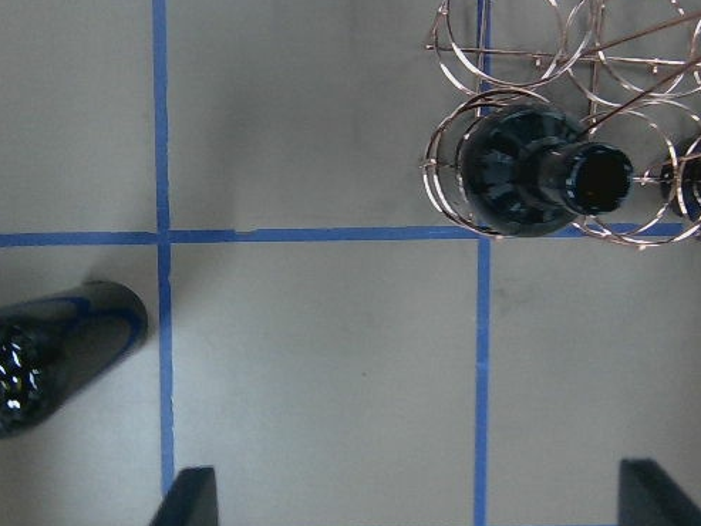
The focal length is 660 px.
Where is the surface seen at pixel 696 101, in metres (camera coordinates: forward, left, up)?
(0.483, -0.261, 0.122)

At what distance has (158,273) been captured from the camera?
1.667 ft

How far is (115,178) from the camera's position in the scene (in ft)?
1.64

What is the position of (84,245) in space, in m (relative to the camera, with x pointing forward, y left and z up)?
(0.507, 0.202, 0.014)

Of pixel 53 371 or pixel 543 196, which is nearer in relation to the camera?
pixel 543 196

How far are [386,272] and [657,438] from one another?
250 mm

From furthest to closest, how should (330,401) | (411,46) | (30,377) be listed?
1. (330,401)
2. (411,46)
3. (30,377)

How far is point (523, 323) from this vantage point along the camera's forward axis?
506mm

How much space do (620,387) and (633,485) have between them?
0.40m

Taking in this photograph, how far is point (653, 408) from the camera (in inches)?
20.14

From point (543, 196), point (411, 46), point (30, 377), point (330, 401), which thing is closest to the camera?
point (543, 196)

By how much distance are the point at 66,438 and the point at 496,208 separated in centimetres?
39.0

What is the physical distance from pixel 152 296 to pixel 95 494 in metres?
0.16

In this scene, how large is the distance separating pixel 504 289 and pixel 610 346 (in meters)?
0.09

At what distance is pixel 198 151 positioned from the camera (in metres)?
0.50

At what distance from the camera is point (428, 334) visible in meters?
0.51

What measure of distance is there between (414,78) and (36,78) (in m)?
0.28

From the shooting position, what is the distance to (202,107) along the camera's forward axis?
49.2 cm

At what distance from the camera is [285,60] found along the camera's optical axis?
19.18 inches

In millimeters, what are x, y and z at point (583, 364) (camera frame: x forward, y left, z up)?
(509, -181, -79)

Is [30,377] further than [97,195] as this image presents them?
No

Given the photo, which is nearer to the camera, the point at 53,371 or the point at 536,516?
the point at 53,371

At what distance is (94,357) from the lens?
40.8 cm
